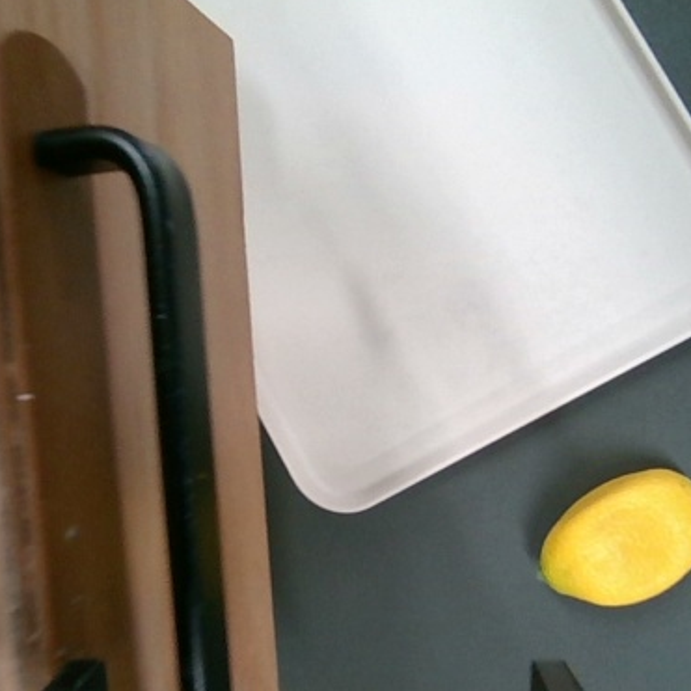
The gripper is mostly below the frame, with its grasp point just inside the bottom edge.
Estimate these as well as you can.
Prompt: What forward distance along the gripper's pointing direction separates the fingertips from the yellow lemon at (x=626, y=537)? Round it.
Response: 18 cm

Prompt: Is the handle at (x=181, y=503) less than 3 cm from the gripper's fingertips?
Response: no

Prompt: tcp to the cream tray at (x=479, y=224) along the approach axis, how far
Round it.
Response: 24 cm

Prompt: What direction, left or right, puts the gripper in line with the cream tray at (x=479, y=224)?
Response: right

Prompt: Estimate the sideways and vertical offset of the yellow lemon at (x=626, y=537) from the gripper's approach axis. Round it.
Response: right 14 cm / down 2 cm

